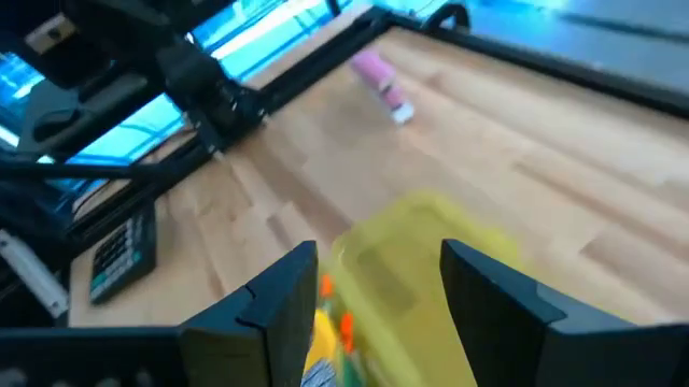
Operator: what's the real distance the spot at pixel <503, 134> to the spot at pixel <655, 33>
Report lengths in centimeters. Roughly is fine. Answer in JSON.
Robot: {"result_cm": 179}
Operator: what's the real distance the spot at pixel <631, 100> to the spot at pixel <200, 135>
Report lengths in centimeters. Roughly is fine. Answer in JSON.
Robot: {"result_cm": 63}
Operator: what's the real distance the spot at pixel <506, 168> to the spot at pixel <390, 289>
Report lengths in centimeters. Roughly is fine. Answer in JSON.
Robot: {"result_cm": 19}
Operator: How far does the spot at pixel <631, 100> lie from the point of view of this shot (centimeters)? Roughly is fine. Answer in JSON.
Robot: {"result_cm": 39}
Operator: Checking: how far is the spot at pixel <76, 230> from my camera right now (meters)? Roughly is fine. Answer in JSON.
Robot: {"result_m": 0.61}
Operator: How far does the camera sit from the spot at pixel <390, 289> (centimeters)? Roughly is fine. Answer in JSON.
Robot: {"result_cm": 36}
